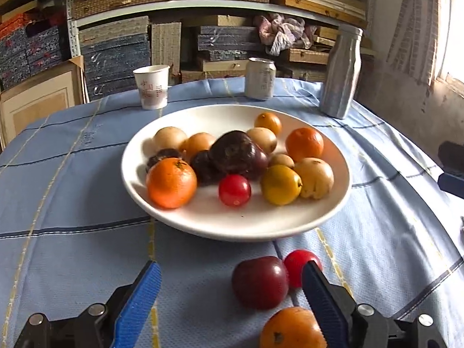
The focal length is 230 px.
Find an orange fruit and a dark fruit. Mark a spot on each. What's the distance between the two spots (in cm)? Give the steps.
Orange fruit: at (171, 181), depth ≈ 18.8 cm
Dark fruit: at (259, 280), depth ≈ 13.9 cm
Offset across the image ≈ 9.7 cm
Depth offset = 18.8 − 13.9 = 4.9 cm
Distance = √(offset across the image² + depth offset²) = √(9.7² + 4.9²) = 10.9 cm
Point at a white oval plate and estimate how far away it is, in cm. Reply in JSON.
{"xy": [259, 220], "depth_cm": 20.6}
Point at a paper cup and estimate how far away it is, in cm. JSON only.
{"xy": [150, 78], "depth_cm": 36.2}
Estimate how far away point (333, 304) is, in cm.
7.5
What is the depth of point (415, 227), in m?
0.211
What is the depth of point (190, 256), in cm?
18.8
